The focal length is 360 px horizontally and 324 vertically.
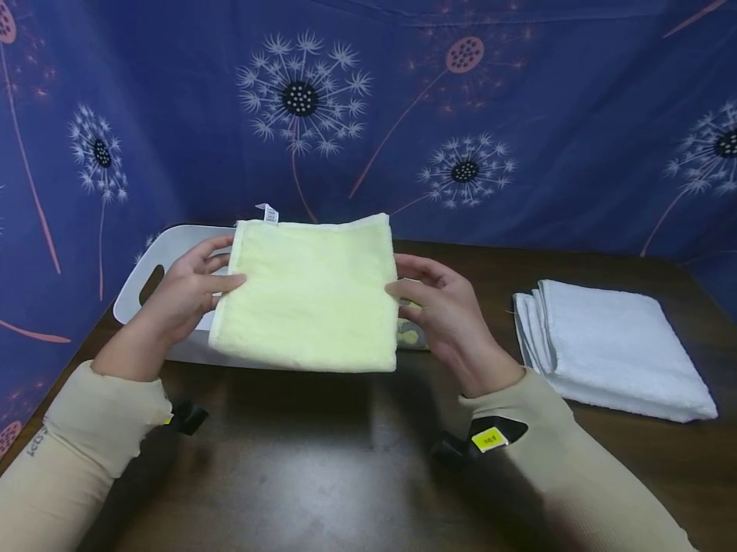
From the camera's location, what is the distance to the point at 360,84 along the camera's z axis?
0.471m

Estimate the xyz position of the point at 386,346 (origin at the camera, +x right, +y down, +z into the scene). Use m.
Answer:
(0.016, 0.071, 0.327)

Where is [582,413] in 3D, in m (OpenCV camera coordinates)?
(0.287, 0.208, 0.525)

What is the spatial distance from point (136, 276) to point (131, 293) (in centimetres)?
3.2

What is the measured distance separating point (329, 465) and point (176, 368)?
9.50 inches

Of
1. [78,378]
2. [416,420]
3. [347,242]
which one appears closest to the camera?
[78,378]

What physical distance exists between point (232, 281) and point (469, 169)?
0.433m

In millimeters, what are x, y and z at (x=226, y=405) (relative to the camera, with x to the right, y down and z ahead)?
(-183, 184, 438)

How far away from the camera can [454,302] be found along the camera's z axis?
325 mm

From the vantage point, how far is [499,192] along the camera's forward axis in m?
0.629

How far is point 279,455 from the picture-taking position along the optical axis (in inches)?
15.88

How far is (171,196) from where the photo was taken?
589 mm

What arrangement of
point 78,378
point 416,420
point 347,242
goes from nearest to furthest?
point 78,378, point 347,242, point 416,420

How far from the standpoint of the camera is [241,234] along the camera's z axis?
357 millimetres

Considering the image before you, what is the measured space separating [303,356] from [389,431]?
0.194 m

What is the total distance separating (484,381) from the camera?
310 mm

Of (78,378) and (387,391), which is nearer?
(78,378)

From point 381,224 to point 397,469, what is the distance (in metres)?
0.311

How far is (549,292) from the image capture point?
611mm

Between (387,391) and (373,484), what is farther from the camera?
(387,391)

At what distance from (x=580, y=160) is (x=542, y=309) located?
0.830 feet

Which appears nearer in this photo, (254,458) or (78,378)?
(78,378)

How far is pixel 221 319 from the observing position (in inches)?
12.28
